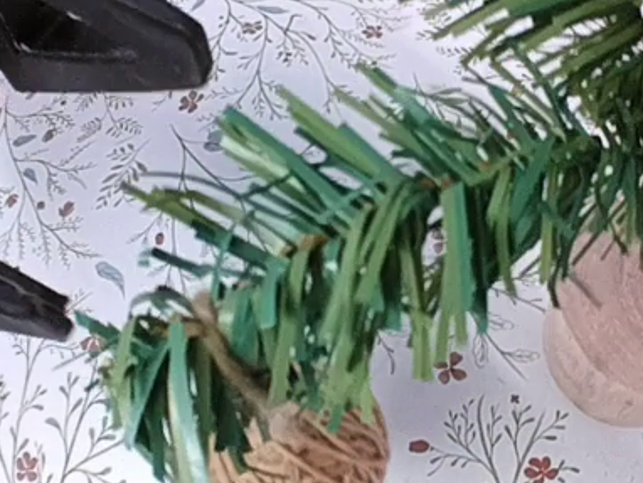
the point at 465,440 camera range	21.5 cm
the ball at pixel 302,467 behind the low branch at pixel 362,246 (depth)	7.3 cm
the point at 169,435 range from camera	6.8 cm
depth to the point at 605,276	18.6 cm
